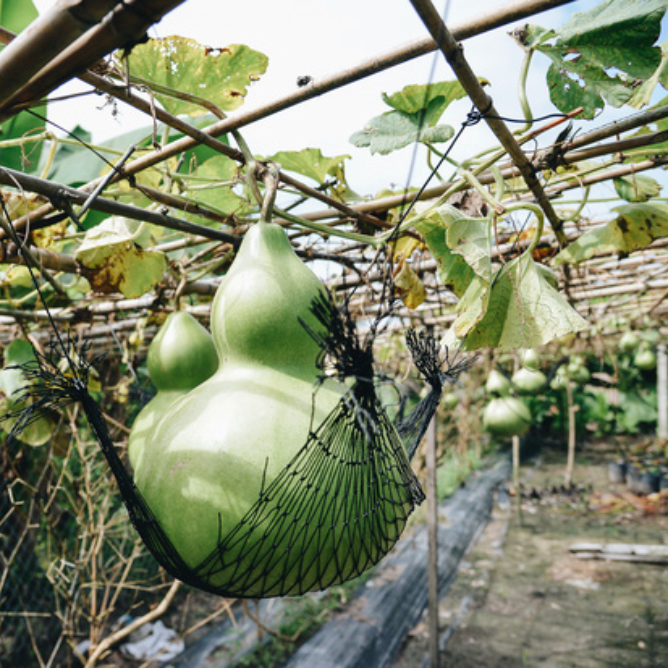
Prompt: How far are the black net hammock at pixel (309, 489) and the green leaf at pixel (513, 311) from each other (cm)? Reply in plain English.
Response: 37.2cm

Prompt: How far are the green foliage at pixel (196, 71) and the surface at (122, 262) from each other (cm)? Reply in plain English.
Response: 36.9cm

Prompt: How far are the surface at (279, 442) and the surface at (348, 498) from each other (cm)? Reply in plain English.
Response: 9.7cm

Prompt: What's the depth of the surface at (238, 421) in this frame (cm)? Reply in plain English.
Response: It's roughly 69.3cm from the lens.

